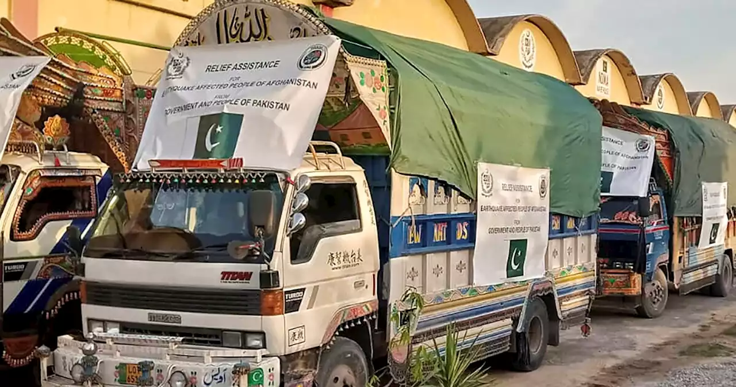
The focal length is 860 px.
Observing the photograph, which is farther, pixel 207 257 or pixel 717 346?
pixel 717 346

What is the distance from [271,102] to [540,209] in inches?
161

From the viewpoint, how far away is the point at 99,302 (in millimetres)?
6410

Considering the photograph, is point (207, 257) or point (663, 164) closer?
point (207, 257)

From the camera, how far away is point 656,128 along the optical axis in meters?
15.2

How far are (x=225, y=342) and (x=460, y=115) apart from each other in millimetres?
3383

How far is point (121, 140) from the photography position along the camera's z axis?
10469 millimetres

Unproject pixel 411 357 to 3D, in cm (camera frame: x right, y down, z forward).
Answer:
(38, 143, 755)

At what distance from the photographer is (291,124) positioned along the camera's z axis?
21.5 feet

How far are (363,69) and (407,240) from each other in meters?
1.55

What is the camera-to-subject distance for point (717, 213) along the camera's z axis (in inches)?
667

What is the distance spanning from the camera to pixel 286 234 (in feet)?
20.0

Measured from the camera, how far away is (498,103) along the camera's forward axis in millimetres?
9031

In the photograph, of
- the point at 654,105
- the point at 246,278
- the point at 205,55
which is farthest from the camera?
the point at 654,105

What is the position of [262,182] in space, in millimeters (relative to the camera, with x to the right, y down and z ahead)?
(-761, -81, 6234)

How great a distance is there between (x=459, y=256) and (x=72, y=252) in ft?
11.8

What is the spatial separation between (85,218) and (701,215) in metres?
11.6

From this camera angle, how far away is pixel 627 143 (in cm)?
1440

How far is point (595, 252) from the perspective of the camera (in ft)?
38.2

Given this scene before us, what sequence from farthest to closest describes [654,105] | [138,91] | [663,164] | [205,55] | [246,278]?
[654,105], [663,164], [138,91], [205,55], [246,278]

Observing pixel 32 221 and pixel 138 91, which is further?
pixel 138 91

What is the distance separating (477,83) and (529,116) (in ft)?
3.37

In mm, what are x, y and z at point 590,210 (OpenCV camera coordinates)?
(2853, 217, 11062)
